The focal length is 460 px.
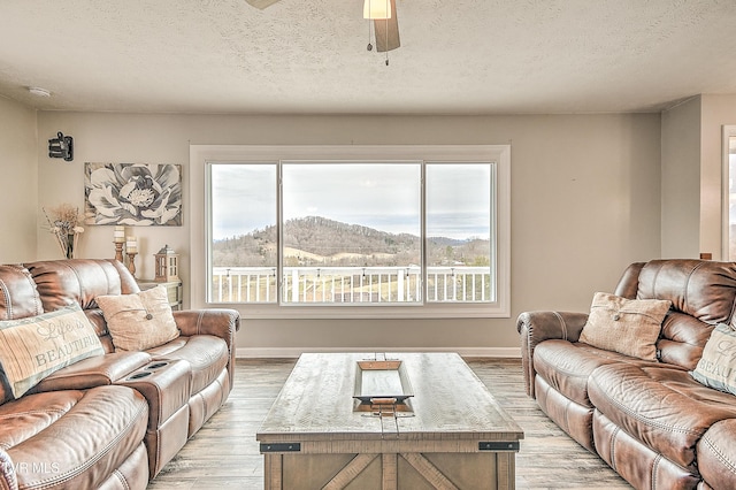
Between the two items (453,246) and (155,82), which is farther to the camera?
(453,246)

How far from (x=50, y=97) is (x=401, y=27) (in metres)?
3.51

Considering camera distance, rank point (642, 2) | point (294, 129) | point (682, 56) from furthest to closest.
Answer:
point (294, 129) > point (682, 56) > point (642, 2)

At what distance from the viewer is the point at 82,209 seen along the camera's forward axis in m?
4.81

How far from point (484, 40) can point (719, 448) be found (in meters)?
2.60

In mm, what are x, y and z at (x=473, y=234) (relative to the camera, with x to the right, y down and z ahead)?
(1150, -119, 5023)

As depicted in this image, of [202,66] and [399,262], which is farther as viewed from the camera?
[399,262]

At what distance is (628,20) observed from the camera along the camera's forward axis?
282 centimetres

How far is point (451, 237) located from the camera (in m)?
5.00

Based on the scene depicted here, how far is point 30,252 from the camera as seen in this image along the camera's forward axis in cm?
471

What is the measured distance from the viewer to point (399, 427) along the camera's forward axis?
1887 millimetres

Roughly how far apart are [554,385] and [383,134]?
119 inches

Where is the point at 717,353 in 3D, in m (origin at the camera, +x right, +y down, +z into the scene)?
(1.83, 0.57, 2.42)

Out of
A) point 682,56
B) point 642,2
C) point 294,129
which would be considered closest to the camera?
point 642,2

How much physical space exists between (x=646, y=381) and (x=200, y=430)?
2684 mm

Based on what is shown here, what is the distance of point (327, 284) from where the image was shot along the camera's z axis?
5066 mm

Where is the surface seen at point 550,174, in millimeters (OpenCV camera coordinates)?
(1945, -755, 4906)

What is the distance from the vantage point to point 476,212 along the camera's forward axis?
502 centimetres

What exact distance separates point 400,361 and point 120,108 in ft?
12.8

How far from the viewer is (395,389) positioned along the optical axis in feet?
7.98

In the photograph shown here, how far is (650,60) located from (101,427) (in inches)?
164

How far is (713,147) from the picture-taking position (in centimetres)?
425

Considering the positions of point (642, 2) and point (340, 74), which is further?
point (340, 74)
